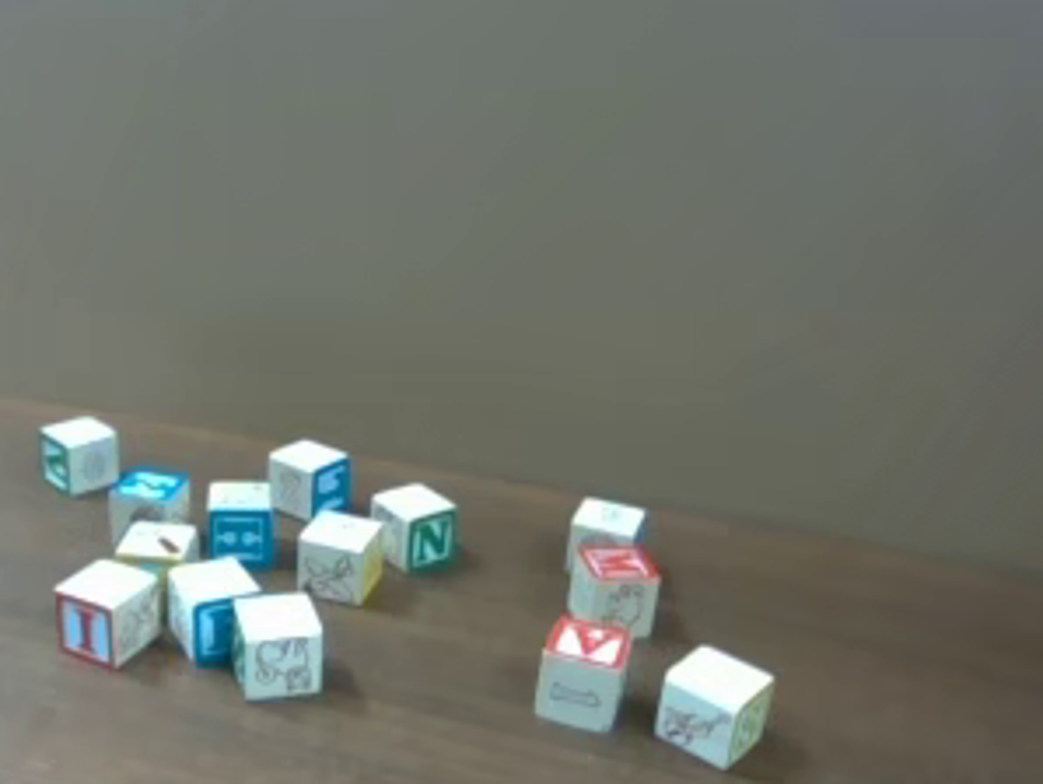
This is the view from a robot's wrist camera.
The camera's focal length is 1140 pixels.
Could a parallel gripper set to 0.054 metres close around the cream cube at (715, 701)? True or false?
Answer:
True
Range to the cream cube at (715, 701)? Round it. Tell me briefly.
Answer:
From where the picture was taken, the cream cube at (715, 701) is about 0.41 metres away.
